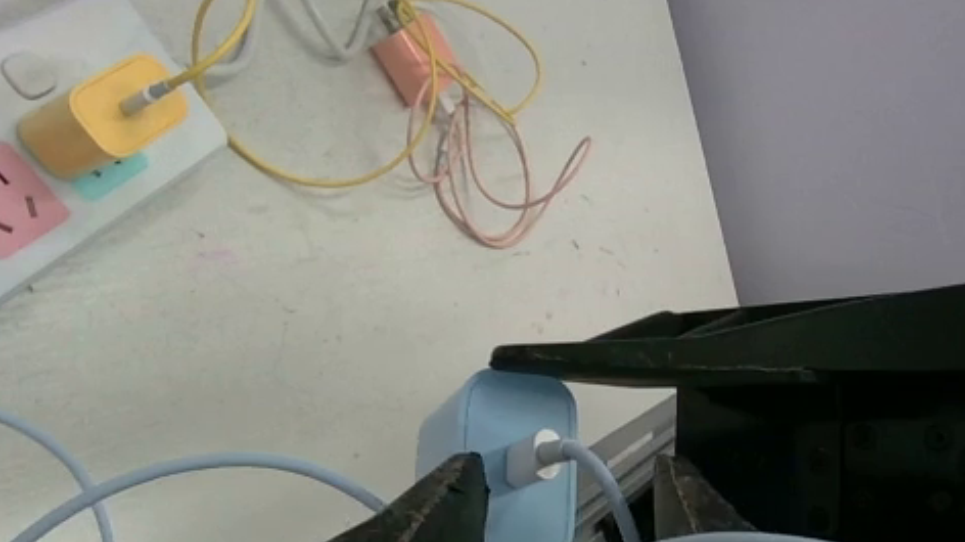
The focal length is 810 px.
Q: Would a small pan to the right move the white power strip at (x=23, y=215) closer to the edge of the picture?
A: yes
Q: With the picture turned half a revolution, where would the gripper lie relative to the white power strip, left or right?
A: left
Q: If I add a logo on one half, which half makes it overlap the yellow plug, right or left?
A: left
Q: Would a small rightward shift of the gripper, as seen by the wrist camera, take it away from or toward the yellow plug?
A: away from
